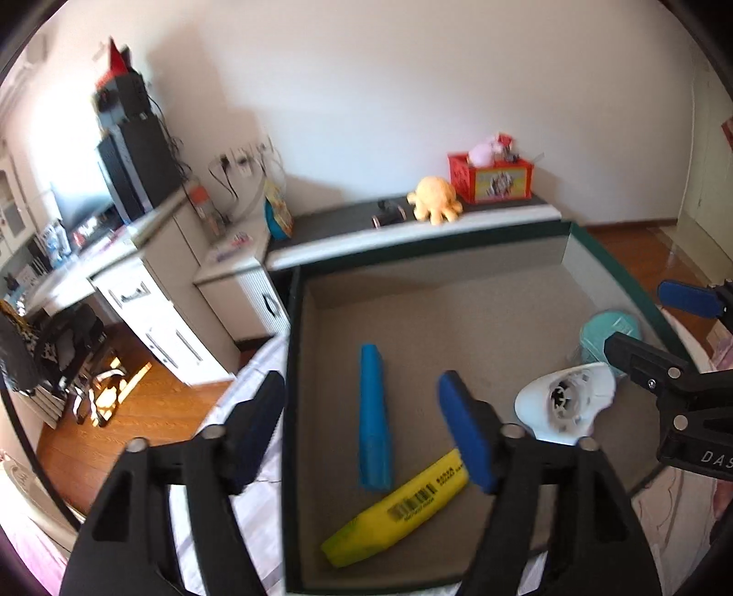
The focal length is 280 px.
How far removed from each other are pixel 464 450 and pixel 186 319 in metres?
1.009

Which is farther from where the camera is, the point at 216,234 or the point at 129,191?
the point at 216,234

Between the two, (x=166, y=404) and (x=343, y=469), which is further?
(x=166, y=404)

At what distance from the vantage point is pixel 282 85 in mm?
820

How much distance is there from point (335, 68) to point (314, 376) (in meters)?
1.120

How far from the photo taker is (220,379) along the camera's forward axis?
1091 millimetres

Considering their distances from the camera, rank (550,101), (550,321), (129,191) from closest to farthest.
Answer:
(550,321), (129,191), (550,101)

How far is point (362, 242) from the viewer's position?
92.4cm

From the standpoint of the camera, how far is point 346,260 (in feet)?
0.771

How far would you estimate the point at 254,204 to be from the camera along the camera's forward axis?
3.656 feet

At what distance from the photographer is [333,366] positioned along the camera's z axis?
0.704ft

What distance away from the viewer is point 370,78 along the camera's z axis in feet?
2.767

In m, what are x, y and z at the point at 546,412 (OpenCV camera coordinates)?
(0.096, 0.057, 0.113)

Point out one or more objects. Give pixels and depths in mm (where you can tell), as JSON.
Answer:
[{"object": "blue highlighter", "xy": [374, 417], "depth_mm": 161}, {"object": "yellow highlighter", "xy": [399, 509], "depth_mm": 120}, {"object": "teal drop-shaped case", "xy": [605, 335]}, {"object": "green-rimmed box", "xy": [293, 367], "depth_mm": 169}]

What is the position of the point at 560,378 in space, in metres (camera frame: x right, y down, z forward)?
(0.110, 0.042, 0.123)

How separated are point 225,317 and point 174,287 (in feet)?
0.943

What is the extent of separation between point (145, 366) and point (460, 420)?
5.697 ft

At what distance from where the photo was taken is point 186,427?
94.9 cm
